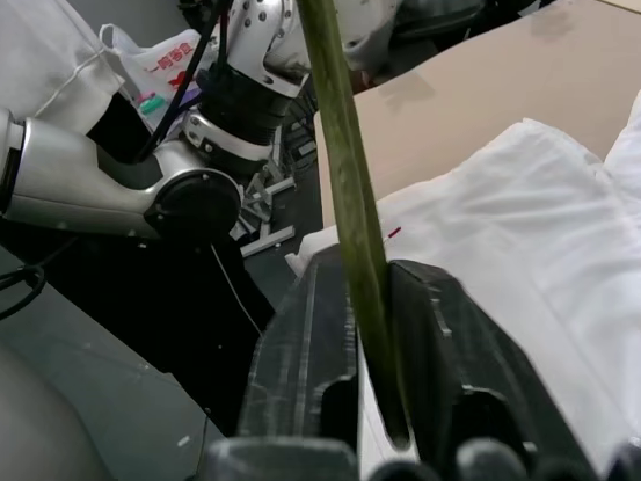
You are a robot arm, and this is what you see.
Q: the depth at the shorts at (550,227)? Roughly is fine.
A: 12 in.
Q: What is the distance between the camera and pixel (380,358)? Roughly is fine.
A: 3 in.
Q: If you measured from the camera, would pixel (267,341) or pixel (634,132) be closer?
A: Pixel (267,341).
Q: distance from camera to pixel (585,378)? Roughly is fine.
A: 9 in.
Q: Pixel (348,310) is how far from the camera? Roughly is fine.
A: 3 in.
Q: Would you say pixel (381,5) lies more than 7.9 in from where the camera is?
A: Yes.
Q: What's the range from the camera to pixel (0,211)? Roughly is fine.
A: 12 in.
